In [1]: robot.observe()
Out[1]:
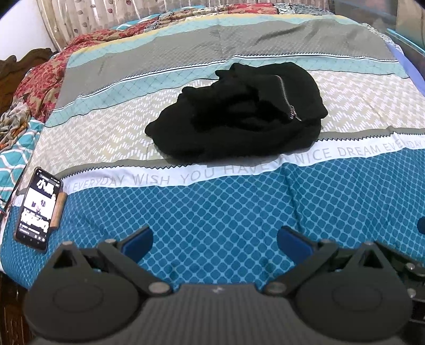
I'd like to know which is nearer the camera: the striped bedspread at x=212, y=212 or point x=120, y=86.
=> striped bedspread at x=212, y=212
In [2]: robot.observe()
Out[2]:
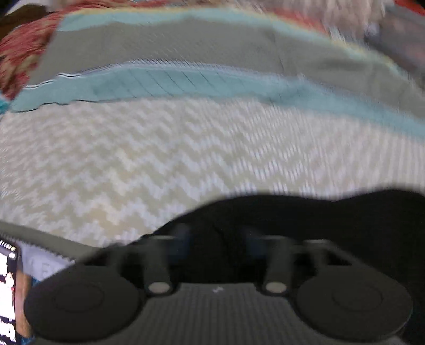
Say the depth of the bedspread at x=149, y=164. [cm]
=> 20.1
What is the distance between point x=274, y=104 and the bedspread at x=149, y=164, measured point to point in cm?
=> 22.2
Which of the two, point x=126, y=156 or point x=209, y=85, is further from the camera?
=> point x=209, y=85
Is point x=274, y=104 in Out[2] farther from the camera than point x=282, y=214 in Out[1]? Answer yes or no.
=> yes
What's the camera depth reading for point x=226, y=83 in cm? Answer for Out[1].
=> 28.0
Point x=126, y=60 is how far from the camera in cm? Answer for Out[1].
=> 52.8
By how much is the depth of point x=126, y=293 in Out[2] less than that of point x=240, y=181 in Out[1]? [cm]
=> 20.9
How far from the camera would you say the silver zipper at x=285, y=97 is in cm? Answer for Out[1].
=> 29.2
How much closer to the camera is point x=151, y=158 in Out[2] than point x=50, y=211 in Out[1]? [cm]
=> 6.2
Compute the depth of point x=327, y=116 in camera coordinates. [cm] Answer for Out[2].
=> 29.9
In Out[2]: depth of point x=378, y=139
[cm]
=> 27.6
